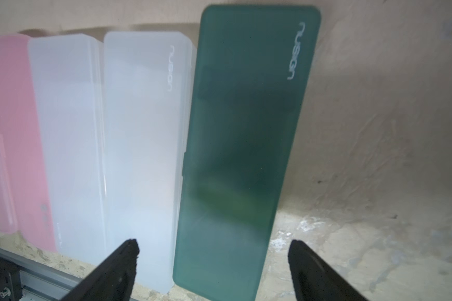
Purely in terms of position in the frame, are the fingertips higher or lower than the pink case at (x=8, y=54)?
lower

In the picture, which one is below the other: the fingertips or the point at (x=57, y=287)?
the point at (x=57, y=287)

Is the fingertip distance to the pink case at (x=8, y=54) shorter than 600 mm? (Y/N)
Y

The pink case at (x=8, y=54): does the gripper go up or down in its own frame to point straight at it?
up

